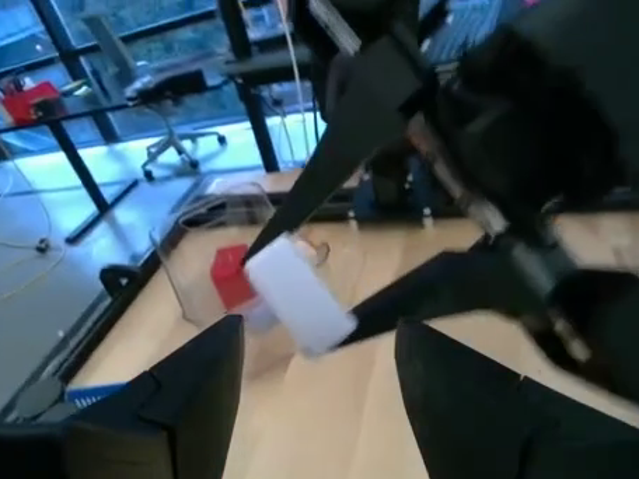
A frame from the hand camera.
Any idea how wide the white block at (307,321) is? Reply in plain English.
A gripper closing on the white block at (307,321) needs an opening of about 1.9 centimeters.
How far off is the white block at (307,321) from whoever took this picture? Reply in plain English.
The estimated depth of the white block at (307,321) from the camera is 14.4 centimeters.
